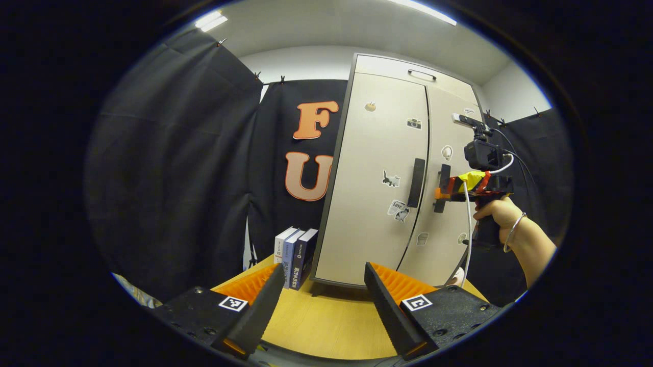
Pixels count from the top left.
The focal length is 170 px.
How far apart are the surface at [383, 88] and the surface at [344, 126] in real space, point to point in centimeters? 22.0 cm.
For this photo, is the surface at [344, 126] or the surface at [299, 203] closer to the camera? The surface at [344, 126].
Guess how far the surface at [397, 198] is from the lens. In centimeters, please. 42.9 cm.
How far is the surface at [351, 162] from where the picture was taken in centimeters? 45.1 cm.
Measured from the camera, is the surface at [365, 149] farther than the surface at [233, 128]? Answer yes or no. No.
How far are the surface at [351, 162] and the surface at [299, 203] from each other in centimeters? 64.0 cm.
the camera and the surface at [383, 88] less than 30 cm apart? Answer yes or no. No.
